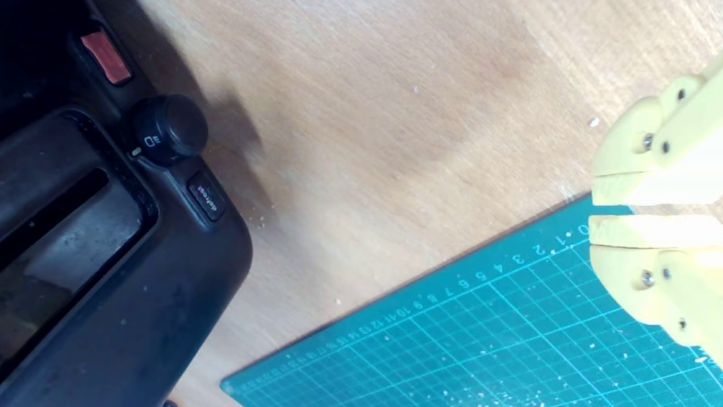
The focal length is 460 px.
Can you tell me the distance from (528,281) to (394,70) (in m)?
0.164

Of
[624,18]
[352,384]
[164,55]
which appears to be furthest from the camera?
[352,384]

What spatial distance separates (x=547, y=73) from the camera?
23.7cm

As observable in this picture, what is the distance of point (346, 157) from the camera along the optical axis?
0.297 metres

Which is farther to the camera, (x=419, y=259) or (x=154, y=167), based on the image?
(x=419, y=259)

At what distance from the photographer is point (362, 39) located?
253 millimetres

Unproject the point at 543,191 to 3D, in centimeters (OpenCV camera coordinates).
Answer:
(10.5, -0.7, 27.4)

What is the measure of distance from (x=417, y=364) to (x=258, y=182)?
0.206m

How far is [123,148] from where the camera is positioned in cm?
22.8

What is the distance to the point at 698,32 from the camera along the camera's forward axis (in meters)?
0.210

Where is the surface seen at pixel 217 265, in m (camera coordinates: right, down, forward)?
(-0.088, 0.037, 0.273)

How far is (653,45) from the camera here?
21.8 cm

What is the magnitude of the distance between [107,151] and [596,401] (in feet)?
1.233

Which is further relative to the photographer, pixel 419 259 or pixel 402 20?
pixel 419 259

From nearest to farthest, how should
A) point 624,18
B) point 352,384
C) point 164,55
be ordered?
point 624,18, point 164,55, point 352,384

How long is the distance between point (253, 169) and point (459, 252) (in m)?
0.156

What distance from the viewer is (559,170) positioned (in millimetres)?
263

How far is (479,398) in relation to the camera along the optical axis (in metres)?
0.395

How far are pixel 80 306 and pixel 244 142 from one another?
155mm

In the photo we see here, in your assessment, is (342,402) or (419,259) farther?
(342,402)

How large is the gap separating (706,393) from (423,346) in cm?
19.7

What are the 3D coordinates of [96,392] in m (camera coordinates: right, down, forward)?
(-0.115, 0.082, 0.192)

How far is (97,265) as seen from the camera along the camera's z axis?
203mm
